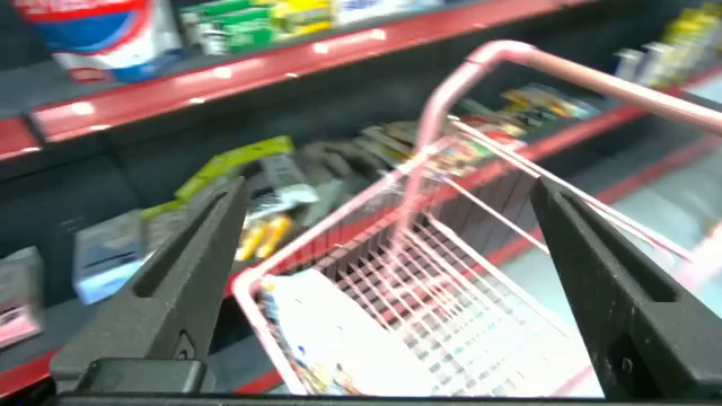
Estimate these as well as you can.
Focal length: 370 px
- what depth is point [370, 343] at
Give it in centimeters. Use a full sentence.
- Seen from the camera, point [370, 343] lies at a depth of 44.2 cm.
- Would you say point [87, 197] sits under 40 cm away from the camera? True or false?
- false
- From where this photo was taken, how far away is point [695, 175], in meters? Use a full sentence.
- Looking through the camera, point [695, 175] is about 1.481 m away.
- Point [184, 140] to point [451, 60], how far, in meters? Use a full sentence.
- A straight line from point [184, 140] to point [451, 60] would be 0.748 m long.
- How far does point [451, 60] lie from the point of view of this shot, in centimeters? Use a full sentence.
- Point [451, 60] appears at a camera distance of 105.8 cm.
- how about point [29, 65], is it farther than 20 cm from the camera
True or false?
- true
